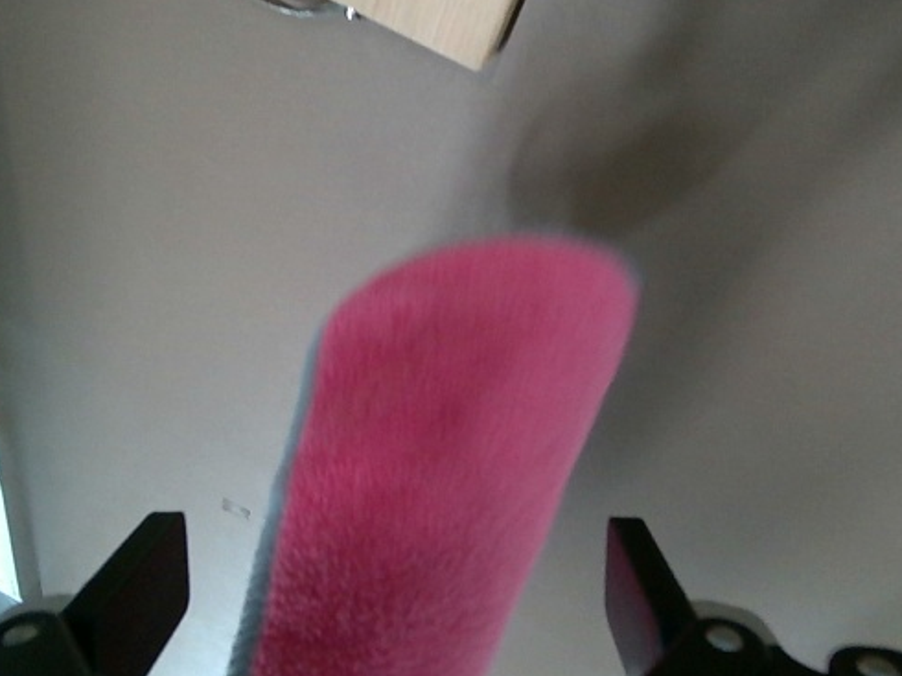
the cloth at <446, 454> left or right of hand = right
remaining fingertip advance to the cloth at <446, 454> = 25 millimeters
